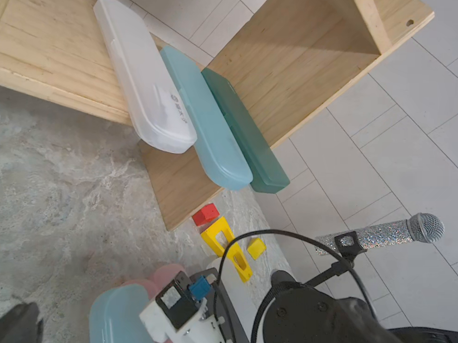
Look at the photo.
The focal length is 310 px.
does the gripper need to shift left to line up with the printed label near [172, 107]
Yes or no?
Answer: Yes.
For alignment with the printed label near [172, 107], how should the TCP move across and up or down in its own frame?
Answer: 1.5 cm left; 2.7 cm down.
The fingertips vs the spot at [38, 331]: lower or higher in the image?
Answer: Higher.
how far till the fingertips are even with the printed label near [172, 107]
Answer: 22.5 cm.
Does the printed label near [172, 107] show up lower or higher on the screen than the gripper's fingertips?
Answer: Higher.
